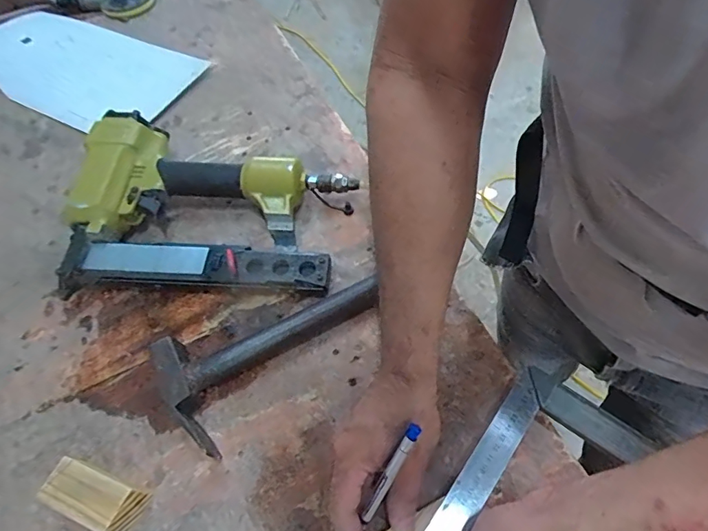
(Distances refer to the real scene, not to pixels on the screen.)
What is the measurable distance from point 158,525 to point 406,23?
1.455ft

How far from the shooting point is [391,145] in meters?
0.324

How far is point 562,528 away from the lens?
0.263 metres

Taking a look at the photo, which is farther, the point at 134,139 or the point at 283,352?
the point at 134,139

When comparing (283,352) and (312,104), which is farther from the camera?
(312,104)

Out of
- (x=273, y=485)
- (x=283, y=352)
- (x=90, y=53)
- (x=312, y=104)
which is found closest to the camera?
(x=273, y=485)

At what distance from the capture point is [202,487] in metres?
0.431

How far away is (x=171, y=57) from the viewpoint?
748mm

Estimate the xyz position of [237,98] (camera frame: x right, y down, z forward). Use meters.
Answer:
(-0.168, -0.245, 0.707)

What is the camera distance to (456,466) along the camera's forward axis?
0.413 meters

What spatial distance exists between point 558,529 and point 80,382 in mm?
456

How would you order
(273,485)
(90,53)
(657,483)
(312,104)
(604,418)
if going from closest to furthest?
(657,483) → (604,418) → (273,485) → (312,104) → (90,53)

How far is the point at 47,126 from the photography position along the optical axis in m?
0.702

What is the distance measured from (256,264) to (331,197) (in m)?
0.125

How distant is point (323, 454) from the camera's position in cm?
43.4

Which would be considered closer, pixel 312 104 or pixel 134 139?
pixel 134 139

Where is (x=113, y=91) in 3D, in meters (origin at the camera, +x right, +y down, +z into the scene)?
(-0.346, -0.253, 0.719)

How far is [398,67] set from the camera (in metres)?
0.311

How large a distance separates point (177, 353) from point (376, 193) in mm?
259

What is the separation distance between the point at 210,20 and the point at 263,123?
0.916 feet

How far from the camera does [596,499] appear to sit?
0.263 metres

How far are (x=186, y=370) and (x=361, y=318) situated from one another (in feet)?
0.576

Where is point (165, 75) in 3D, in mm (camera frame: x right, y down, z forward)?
(-277, -283, 726)
